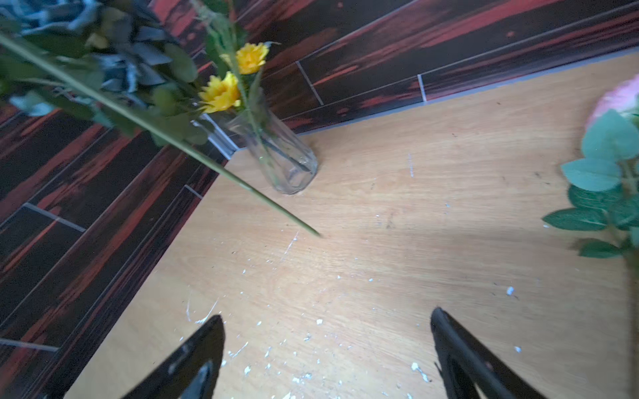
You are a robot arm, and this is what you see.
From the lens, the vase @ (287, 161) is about 42.7cm away.
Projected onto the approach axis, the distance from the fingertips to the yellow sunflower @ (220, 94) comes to 30.9cm.
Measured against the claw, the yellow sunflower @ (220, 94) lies left.
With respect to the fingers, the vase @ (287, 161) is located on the left.
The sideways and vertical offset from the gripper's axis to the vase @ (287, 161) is 7.2cm left and 4.5cm down.
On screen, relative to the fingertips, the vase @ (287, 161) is higher.
